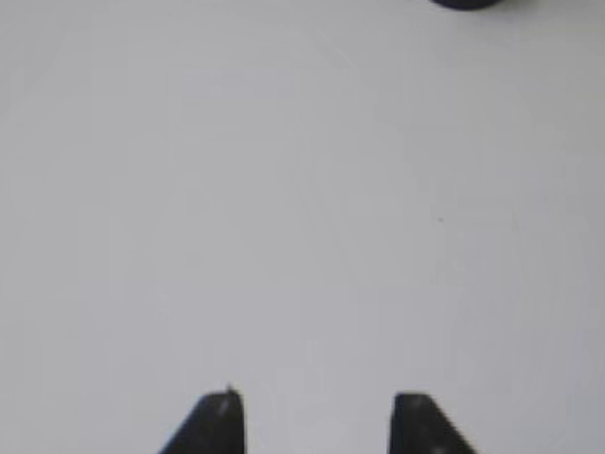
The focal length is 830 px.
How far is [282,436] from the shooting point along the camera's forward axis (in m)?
0.346

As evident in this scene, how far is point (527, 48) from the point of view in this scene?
0.497 metres

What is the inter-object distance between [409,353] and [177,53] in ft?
0.830

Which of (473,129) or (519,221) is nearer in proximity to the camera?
(519,221)

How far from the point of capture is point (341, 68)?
49.6 cm

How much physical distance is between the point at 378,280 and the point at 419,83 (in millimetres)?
143

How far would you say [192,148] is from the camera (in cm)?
46.0

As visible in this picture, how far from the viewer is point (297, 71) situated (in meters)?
0.497

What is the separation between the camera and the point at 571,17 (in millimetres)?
514

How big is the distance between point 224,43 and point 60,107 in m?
0.108

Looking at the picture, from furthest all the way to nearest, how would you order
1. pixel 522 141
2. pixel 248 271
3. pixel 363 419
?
pixel 522 141
pixel 248 271
pixel 363 419

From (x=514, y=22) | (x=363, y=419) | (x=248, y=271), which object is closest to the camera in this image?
(x=363, y=419)

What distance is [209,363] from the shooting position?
37.1 cm

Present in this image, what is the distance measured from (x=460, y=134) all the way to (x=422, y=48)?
0.077 m

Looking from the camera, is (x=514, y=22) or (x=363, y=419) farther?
(x=514, y=22)

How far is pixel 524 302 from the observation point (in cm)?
38.1

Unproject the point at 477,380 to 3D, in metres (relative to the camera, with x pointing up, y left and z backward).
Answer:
(-0.066, -0.075, -0.357)

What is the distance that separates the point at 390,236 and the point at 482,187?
57mm

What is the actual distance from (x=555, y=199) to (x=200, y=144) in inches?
7.48

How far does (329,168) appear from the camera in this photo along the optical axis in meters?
0.444

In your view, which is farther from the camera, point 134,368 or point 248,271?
point 248,271

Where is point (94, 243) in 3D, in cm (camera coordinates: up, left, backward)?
(-0.8, 10.5, -42.0)

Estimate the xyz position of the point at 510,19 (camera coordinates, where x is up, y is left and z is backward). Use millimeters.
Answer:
(128, -128, -516)
